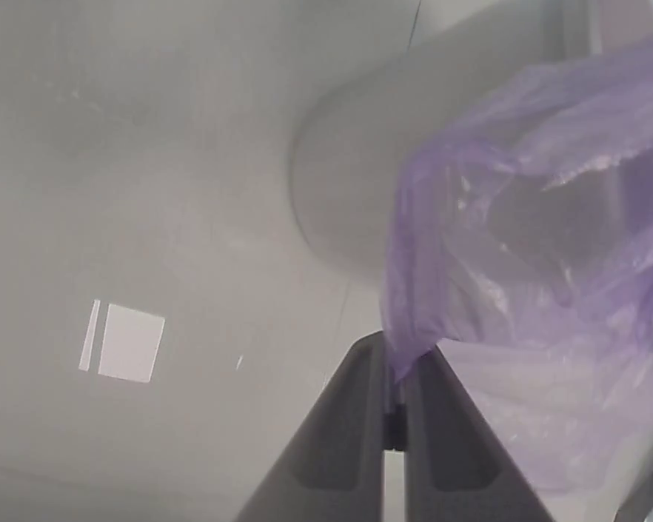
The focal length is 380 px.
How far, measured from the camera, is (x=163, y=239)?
254 millimetres

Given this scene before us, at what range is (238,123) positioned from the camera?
269 mm

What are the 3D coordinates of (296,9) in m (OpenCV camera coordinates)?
(-0.031, -0.207, 0.277)

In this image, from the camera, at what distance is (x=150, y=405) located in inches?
10.23

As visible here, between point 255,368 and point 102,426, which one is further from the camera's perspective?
point 255,368

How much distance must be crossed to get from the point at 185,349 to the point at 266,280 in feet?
0.249

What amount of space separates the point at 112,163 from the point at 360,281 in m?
0.215

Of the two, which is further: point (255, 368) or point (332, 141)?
point (255, 368)

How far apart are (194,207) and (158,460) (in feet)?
0.593

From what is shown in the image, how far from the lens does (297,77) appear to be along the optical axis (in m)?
0.288

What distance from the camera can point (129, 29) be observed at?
21.6cm

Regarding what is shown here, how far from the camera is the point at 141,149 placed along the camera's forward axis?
237 millimetres

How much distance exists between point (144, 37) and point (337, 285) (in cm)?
24.1

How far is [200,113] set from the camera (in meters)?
0.254

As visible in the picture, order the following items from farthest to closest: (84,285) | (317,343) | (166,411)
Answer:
(317,343) > (166,411) > (84,285)

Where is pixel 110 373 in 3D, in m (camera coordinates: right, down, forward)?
(-0.139, 0.079, 0.244)

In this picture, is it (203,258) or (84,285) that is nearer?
(84,285)

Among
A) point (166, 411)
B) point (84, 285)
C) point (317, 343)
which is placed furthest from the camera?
point (317, 343)

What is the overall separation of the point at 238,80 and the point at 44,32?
14.0cm

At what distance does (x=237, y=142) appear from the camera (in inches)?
10.67

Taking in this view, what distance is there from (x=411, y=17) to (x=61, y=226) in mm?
371

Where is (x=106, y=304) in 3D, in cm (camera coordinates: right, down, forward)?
(-14.0, 3.4, 23.9)

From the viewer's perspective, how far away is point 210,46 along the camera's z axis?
0.247 m
